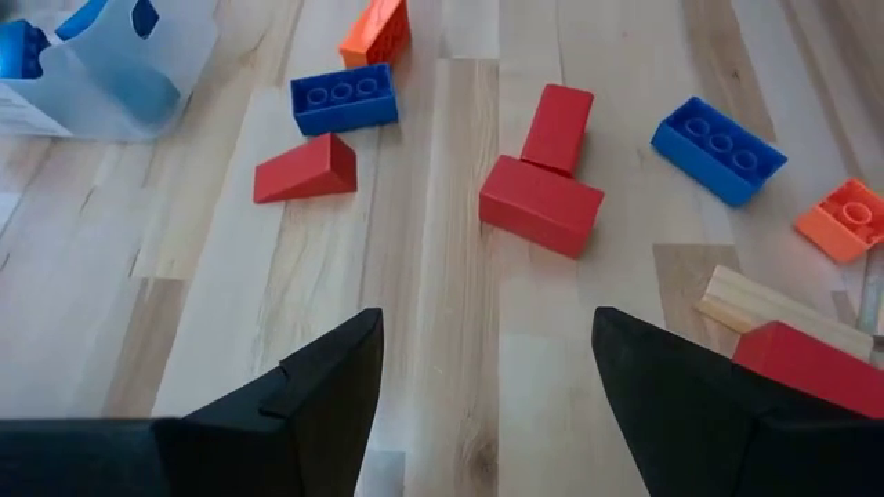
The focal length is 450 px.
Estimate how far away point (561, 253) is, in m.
0.252
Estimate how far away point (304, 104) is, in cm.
28.8
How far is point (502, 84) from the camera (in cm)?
31.1
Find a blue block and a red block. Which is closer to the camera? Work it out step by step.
Blue block: pixel (700, 140), depth ~ 26.0 cm
Red block: pixel (535, 202), depth ~ 23.4 cm
Depths: 23.4 < 26.0
Closer to the camera: red block
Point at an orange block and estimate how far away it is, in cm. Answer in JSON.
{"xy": [376, 42], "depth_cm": 29.5}
